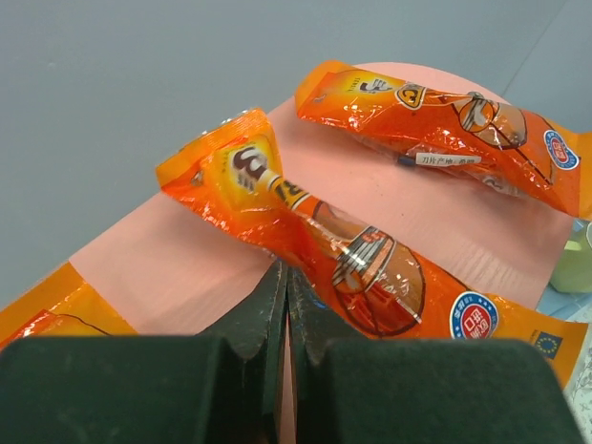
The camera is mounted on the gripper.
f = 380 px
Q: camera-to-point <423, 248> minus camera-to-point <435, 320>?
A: 5.8 centimeters
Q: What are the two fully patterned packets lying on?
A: A flat pink surface
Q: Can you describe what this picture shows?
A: A dark gripper is reaching towards printed orange packets, with a pale green object at the right edge.
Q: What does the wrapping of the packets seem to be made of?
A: It seems to be made of thin, shiny plastic film.
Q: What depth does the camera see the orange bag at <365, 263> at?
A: 13.4 centimeters
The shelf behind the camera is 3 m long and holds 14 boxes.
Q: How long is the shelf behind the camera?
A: 3 m
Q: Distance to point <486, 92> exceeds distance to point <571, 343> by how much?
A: 13.0 centimeters
